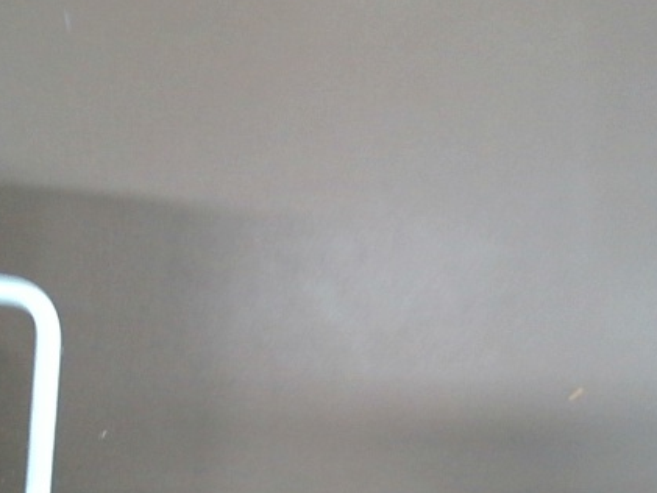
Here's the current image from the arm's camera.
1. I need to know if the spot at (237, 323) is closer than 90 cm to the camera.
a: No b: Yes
b: Yes
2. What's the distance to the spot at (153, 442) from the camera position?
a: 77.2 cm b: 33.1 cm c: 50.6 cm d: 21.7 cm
b: 33.1 cm
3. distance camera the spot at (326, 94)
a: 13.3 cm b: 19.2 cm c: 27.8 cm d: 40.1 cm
d: 40.1 cm
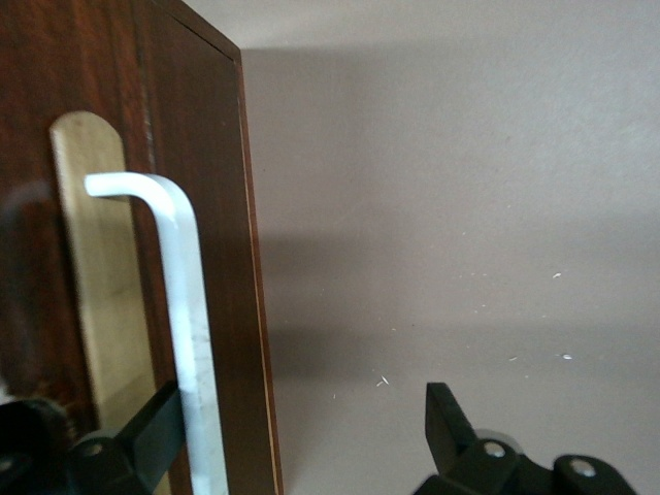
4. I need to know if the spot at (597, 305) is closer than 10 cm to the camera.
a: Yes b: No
b: No
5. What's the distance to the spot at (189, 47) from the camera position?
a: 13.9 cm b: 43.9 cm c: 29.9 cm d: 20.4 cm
d: 20.4 cm
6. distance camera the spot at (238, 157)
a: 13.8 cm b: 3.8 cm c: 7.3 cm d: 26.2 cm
d: 26.2 cm
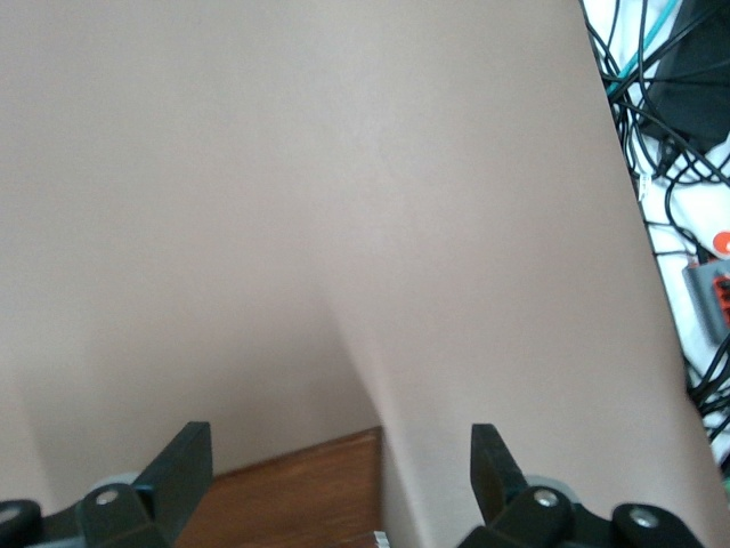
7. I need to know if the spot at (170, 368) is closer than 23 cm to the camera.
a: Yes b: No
b: No
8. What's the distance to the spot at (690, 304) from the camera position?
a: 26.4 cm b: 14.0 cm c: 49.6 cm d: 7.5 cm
c: 49.6 cm
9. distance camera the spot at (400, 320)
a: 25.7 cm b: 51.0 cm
b: 51.0 cm
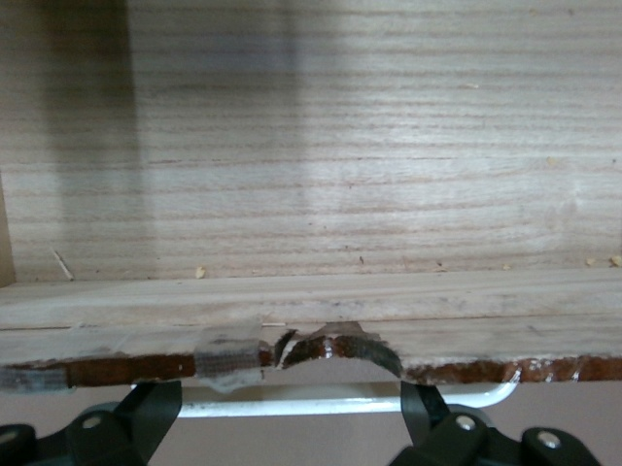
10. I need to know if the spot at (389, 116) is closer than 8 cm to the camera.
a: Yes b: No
b: No
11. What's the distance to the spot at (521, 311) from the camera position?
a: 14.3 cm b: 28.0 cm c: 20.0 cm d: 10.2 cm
a: 14.3 cm
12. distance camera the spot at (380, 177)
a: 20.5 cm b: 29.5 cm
a: 20.5 cm
